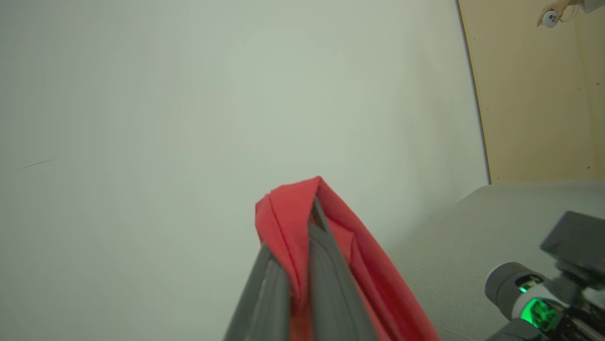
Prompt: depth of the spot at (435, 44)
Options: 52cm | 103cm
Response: 103cm

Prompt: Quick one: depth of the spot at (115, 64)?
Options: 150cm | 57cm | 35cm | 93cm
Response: 57cm

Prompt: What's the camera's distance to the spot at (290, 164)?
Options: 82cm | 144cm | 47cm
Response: 82cm

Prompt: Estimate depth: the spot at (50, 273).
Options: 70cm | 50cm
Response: 50cm

